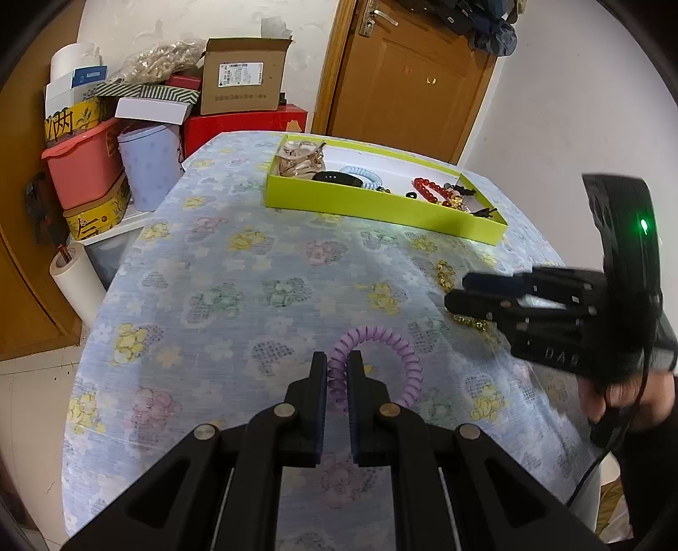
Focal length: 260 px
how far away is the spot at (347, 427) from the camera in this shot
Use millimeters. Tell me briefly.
The depth of the spot at (347, 427) is 119 mm.
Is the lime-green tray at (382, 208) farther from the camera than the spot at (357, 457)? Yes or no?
yes
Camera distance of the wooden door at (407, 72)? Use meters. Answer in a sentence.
Relative to the camera, the wooden door at (407, 72) sits at a depth of 0.775 m.
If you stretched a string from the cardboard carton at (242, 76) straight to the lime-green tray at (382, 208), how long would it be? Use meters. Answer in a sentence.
The vector from the cardboard carton at (242, 76) to the lime-green tray at (382, 208) has a length of 0.686 m.
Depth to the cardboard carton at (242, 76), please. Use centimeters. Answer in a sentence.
The distance from the camera to the cardboard carton at (242, 76) is 52.6 cm.
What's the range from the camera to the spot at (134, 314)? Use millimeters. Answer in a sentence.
Along the camera's viewing axis, the spot at (134, 314) is 132 mm out.
